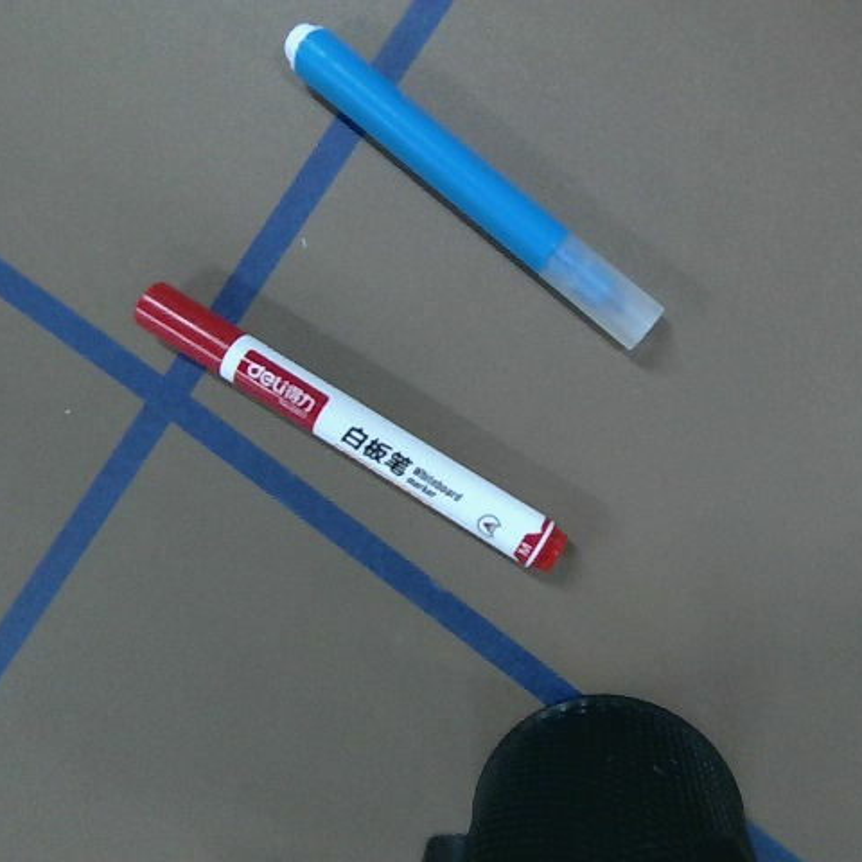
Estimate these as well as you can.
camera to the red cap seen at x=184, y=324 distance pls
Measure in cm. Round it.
It's roughly 24 cm from the lens.

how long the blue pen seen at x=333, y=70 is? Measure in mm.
Around 133 mm long.

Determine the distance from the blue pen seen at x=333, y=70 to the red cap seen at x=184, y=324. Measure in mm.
Just about 85 mm.

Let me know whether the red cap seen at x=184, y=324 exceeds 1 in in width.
no

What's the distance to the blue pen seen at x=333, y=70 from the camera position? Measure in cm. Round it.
Roughly 24 cm from the viewpoint.

